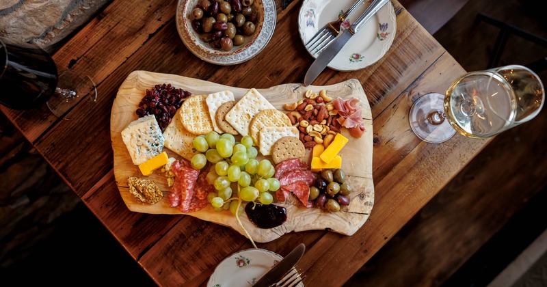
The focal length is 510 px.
the square cracker near 179,139 actual length (millimeters): 64
the square cracker near 179,139 - width (millimeters): 45
the bunch of green grapes aperture needed (millimeters): 100
